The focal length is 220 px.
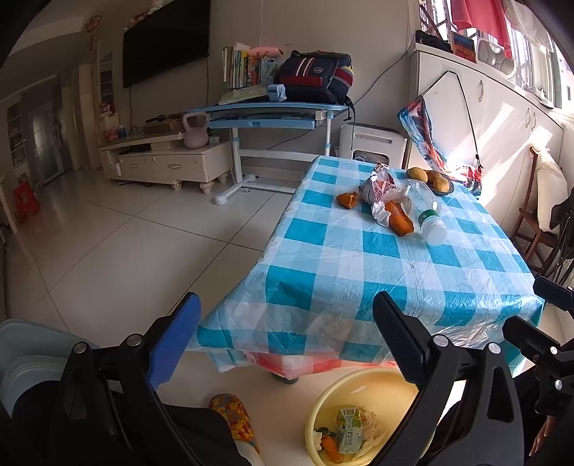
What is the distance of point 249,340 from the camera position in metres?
0.299

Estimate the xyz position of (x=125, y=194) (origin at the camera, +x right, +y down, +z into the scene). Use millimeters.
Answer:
(-1366, -330, 1499)

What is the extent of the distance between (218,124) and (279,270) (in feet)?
3.325

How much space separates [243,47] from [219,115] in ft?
1.764

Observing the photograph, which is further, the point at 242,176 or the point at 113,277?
the point at 242,176

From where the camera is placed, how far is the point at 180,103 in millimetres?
1455

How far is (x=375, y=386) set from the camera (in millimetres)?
328

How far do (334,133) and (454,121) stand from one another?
0.690 meters

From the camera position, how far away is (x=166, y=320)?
0.079 metres

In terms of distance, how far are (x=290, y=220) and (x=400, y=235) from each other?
176mm

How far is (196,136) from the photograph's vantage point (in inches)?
48.15

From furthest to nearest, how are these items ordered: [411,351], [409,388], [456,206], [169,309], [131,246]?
[131,246] → [169,309] → [456,206] → [409,388] → [411,351]

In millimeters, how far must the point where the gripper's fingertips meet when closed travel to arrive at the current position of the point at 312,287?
114

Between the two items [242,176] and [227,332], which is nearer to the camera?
[227,332]

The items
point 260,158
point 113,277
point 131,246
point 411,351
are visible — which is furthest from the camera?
point 260,158

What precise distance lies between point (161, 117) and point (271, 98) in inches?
43.57

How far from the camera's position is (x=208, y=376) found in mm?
490

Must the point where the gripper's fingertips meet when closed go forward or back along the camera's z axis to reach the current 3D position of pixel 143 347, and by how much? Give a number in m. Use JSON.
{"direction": "back", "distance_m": 0.069}

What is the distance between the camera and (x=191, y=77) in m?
1.306

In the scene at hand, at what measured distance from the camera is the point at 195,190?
1.456 m

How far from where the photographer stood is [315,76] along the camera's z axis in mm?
744

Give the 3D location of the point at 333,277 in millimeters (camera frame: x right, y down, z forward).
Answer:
(53, 51, 241)

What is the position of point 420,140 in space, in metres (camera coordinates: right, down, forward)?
(0.658, -0.449, 0.861)

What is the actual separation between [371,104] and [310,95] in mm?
531

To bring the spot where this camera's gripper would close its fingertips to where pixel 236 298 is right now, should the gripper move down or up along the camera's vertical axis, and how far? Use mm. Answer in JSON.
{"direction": "down", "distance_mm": 47}

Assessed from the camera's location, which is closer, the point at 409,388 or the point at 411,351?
the point at 411,351

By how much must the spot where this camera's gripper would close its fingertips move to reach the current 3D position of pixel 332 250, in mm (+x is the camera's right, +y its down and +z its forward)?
(61, -12, 155)
